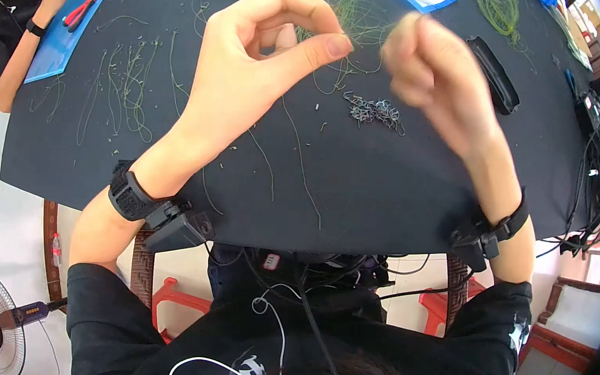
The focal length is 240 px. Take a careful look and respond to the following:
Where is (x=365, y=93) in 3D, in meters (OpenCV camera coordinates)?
(0.070, -0.097, 0.231)

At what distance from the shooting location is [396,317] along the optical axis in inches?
38.48

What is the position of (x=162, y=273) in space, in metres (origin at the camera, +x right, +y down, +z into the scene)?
(-0.647, 0.427, 0.966)

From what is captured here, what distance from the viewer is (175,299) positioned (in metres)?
0.844

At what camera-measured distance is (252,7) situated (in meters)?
0.099

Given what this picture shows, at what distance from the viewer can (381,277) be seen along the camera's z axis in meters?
0.516

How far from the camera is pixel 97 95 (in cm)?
22.3

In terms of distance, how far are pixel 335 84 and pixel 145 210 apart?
21.3cm

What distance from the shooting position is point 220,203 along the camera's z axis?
0.728 ft

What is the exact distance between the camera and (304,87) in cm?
23.0

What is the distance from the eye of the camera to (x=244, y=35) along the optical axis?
0.112 m

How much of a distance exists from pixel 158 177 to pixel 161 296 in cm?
96.4

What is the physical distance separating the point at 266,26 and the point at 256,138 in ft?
0.383

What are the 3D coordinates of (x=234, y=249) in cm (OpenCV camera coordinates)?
(-12.2, 11.9, 43.2)

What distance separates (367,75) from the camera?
0.766 feet
